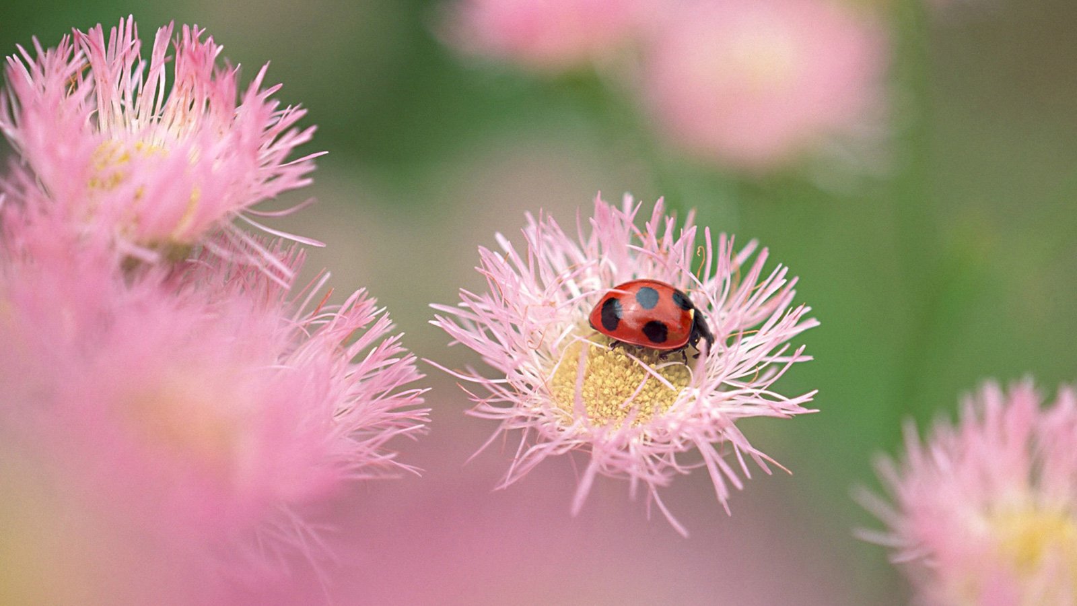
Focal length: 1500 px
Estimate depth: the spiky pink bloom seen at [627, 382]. By my estimate, the spiky pink bloom seen at [627, 382] is 85 millimeters from the camera.
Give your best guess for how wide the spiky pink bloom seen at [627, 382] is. The span of the spiky pink bloom seen at [627, 382] from edge to edge is 21 millimeters.
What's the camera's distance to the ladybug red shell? In camera coordinates, the ladybug red shell has a depth of 82 millimeters.
